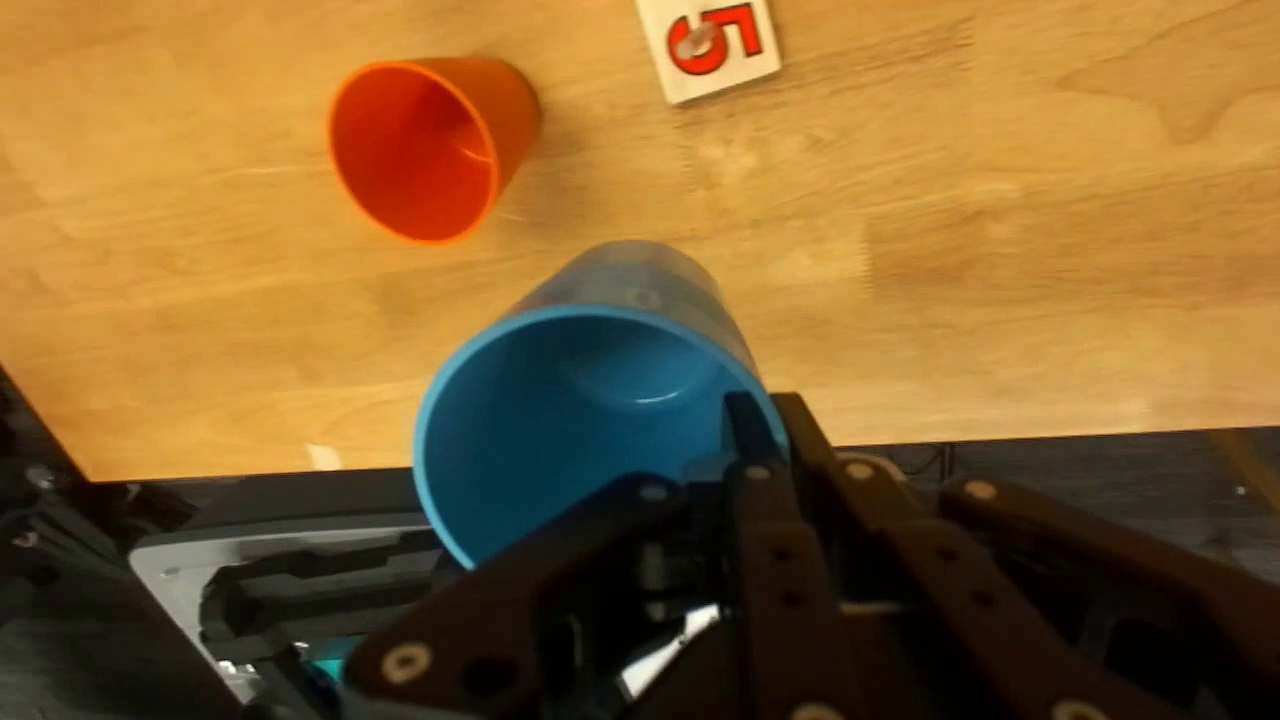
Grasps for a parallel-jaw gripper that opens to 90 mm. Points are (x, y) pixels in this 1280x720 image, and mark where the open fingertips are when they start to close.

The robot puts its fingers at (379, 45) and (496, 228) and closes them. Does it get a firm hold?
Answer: Yes

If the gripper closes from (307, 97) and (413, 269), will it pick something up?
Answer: No

